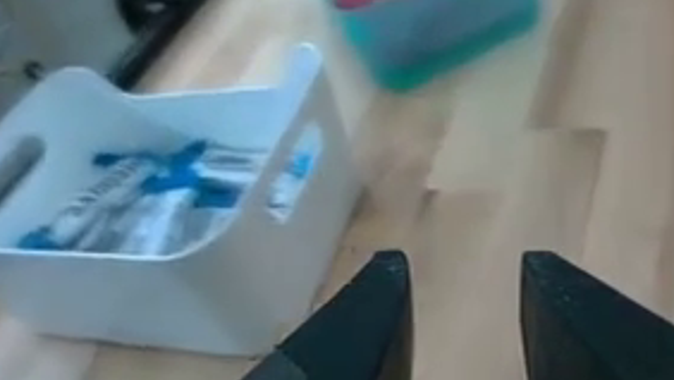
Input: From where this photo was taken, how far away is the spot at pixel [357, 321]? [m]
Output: 0.082
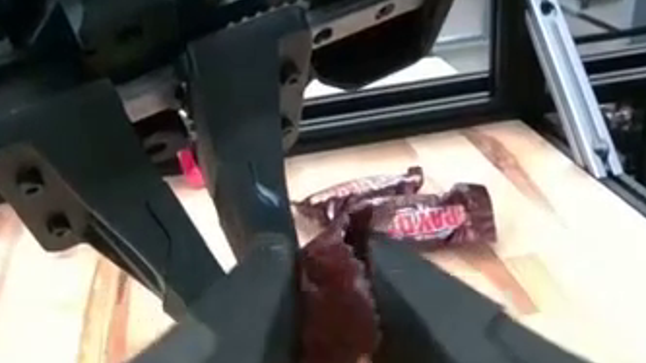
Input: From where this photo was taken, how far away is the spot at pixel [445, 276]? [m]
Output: 0.088
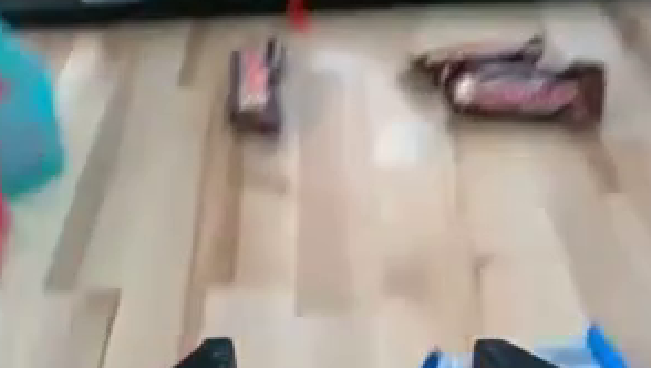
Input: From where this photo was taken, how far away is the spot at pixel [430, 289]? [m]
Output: 0.347
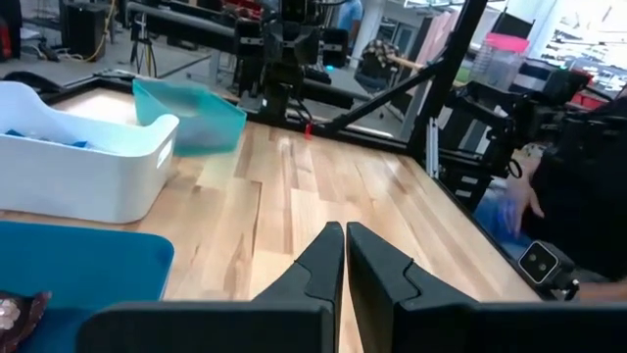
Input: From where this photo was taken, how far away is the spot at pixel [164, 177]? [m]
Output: 0.382
